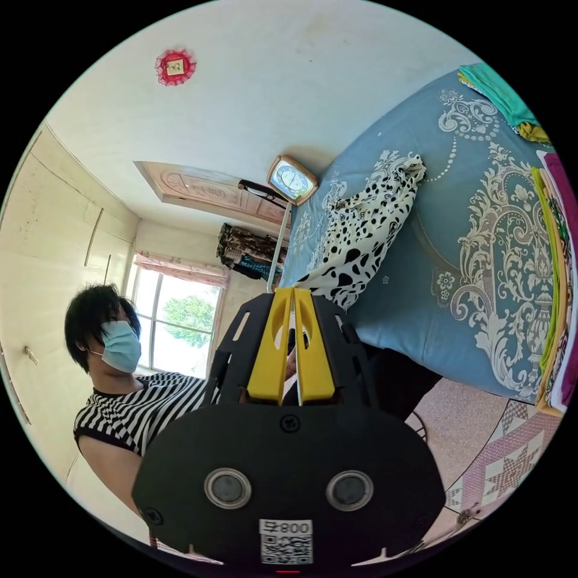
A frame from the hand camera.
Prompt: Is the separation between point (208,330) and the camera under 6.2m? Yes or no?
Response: yes

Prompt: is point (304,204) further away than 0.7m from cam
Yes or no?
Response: yes

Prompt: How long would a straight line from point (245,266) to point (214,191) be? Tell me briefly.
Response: ~1.20m

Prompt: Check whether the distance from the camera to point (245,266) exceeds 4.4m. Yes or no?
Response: no

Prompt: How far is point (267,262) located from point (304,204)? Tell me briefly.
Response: Somewhere around 1.30m.

